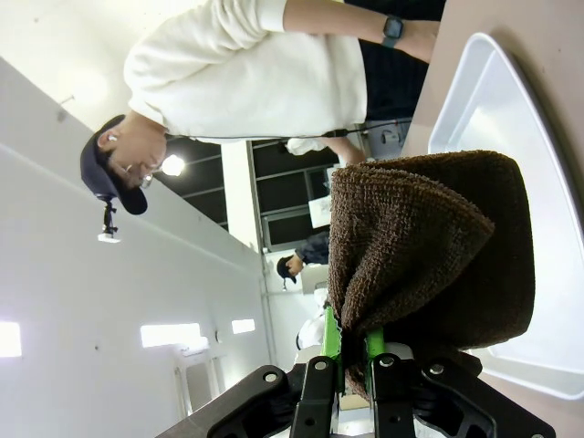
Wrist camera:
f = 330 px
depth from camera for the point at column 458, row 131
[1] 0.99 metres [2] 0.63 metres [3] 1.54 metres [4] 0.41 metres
4

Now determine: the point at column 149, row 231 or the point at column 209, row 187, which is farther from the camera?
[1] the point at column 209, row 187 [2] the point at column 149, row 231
1

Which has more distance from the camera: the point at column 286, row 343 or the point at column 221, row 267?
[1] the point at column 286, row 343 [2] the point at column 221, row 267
1

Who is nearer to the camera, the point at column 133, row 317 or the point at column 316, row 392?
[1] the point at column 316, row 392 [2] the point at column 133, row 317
1

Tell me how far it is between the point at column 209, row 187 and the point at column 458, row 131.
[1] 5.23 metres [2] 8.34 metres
1

